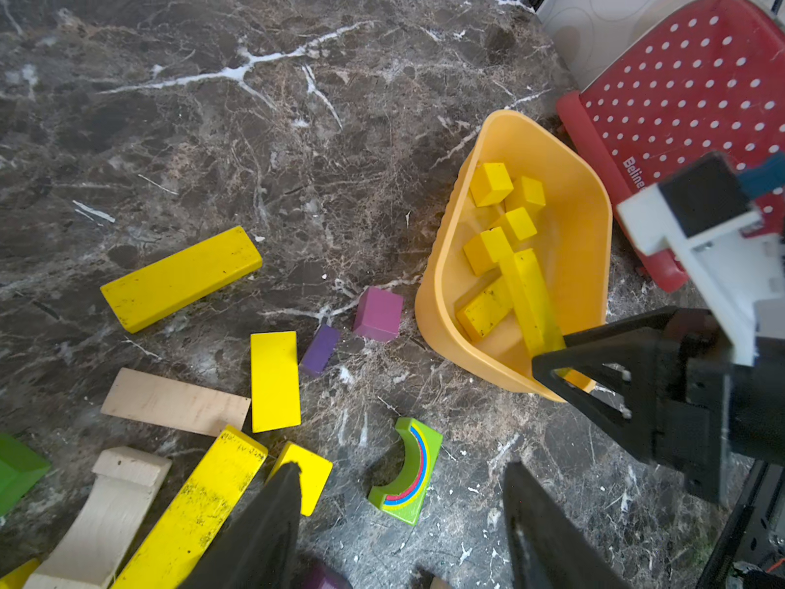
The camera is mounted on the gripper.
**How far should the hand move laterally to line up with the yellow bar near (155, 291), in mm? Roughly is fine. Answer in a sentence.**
The TCP must translate sideways to align with the yellow bar near (155, 291), by 157 mm to the left.

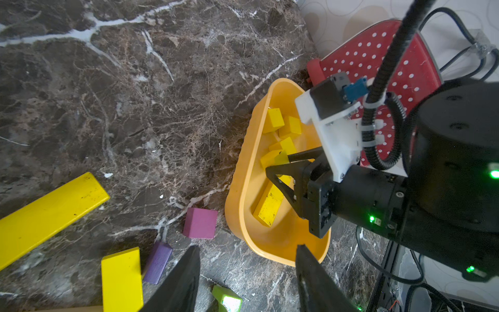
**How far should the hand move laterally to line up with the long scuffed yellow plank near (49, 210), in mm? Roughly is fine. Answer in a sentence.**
The TCP must translate sideways to align with the long scuffed yellow plank near (49, 210), by 166 mm to the left.

